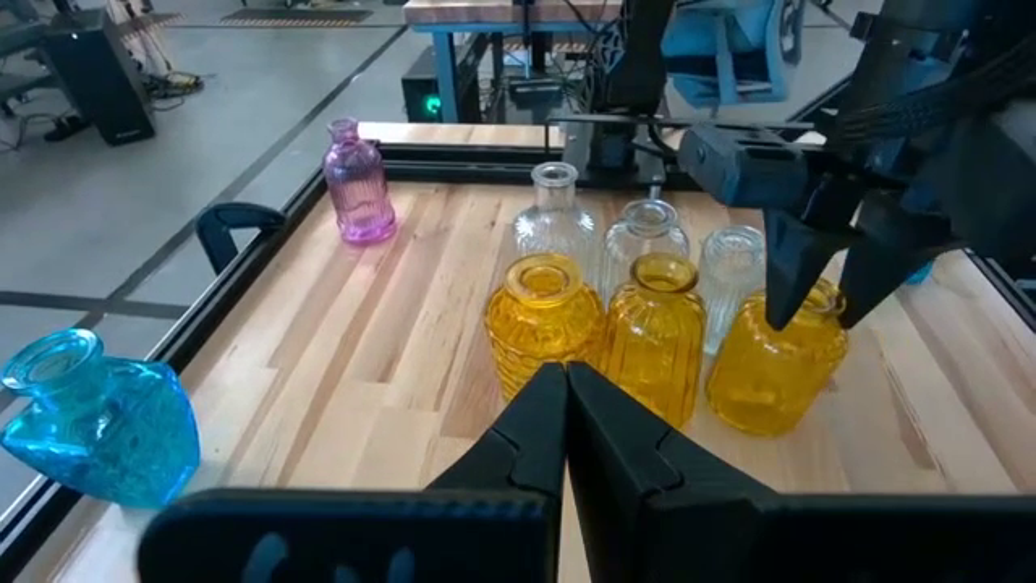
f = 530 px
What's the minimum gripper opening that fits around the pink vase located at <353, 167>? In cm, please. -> I'd say 5.8 centimetres.
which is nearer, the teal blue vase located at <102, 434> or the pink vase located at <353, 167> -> I'd say the teal blue vase.
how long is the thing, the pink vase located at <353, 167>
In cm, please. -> around 13.0 centimetres
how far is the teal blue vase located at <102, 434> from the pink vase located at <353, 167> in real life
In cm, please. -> 33.0 centimetres or so.
